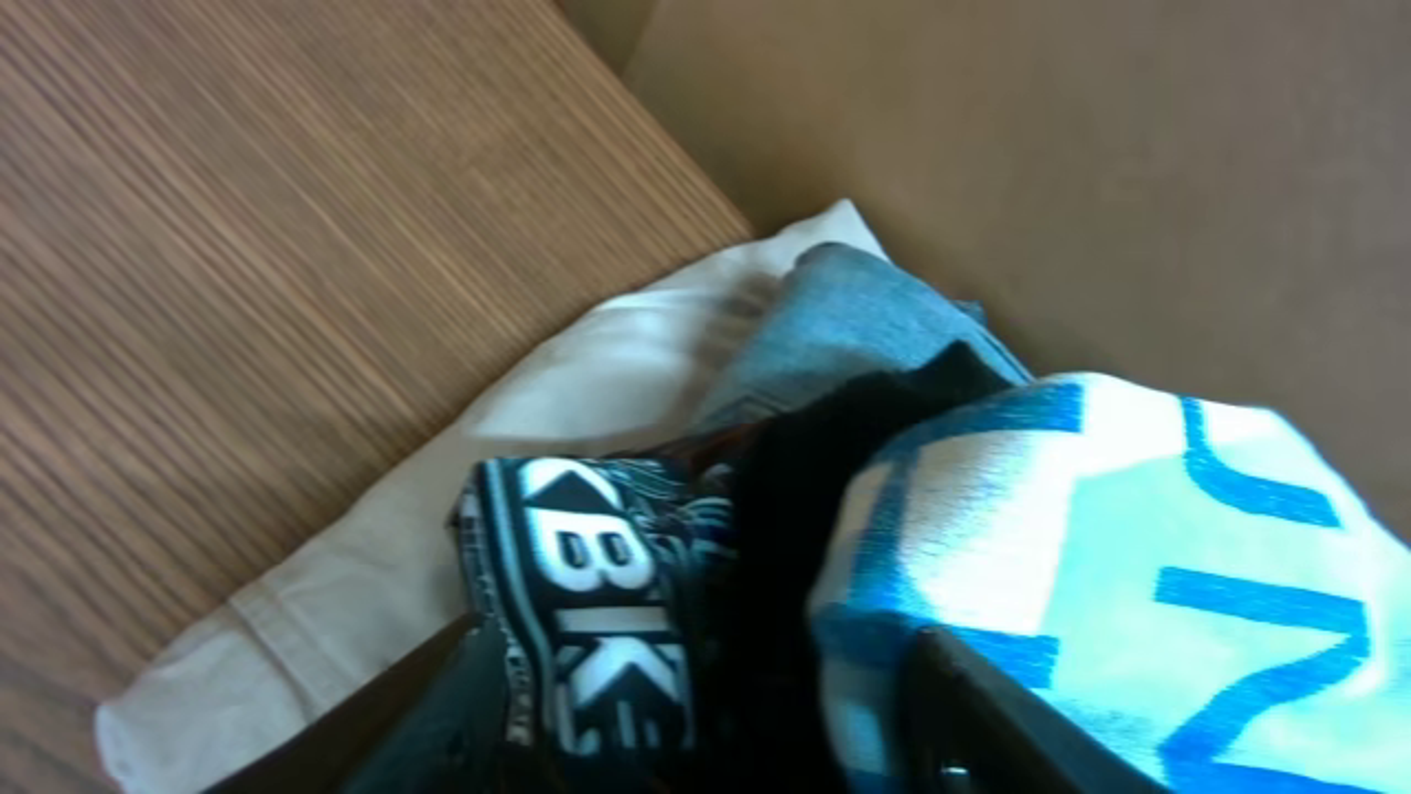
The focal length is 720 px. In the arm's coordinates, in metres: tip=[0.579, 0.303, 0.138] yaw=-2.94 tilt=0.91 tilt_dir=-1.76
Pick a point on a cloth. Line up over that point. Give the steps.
Cloth: at (360, 596)
Going straight down, the gripper lands at: (628, 655)
Gap right in the picture ≈ -0.040 m
Gap up in the picture ≈ 0.012 m
Picture right, in the arm's axes = (cos(yaw), sin(yaw)) = (cos(-2.94), sin(-2.94)) = (-0.980, -0.200)
Picture up, in the arm's axes = (-sin(yaw), cos(yaw)) = (0.200, -0.980)
Move = gap right × picture right + gap up × picture up = -0.040 × (-0.980, -0.200) + 0.012 × (0.200, -0.980) = (0.042, -0.004) m
New position = tip + move = (0.579, 0.303) + (0.042, -0.004) = (0.621, 0.299) m
Distance to move = √(0.042² + (-0.004)²) = 0.042 m
Lined up before moving (within 0.02 m)? 0.042 ≥ 0.02, so no
